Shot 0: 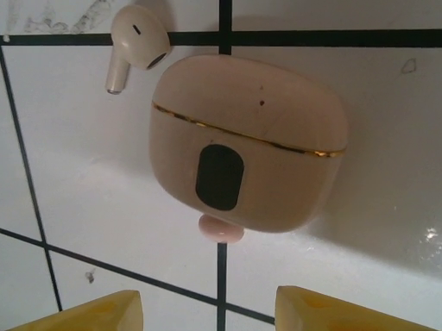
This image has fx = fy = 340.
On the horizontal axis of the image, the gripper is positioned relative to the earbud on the right.
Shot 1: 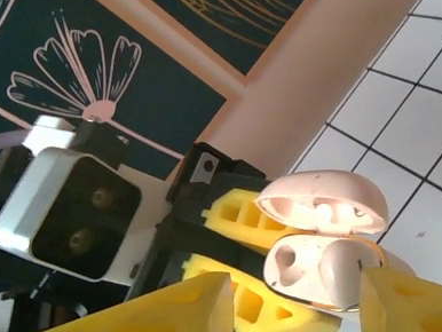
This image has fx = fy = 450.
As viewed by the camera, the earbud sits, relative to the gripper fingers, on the right.
